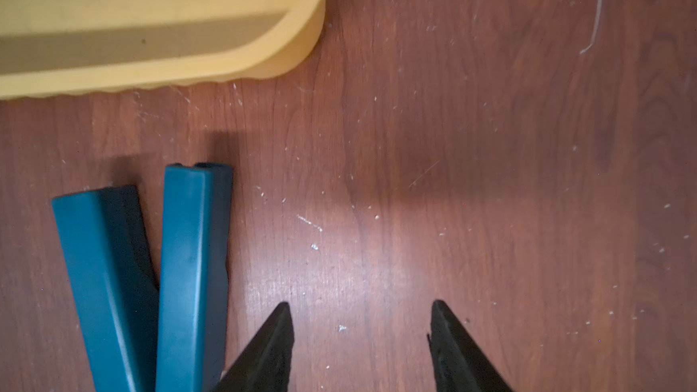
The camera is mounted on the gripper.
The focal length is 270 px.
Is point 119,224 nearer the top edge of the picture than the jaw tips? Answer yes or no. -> Yes.
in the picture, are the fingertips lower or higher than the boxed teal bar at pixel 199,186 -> In the picture, the fingertips appear lower than the boxed teal bar at pixel 199,186.
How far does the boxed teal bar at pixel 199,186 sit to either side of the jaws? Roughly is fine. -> For the boxed teal bar at pixel 199,186: 0.09m to the left.
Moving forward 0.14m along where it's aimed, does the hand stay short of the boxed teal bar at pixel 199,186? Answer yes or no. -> No
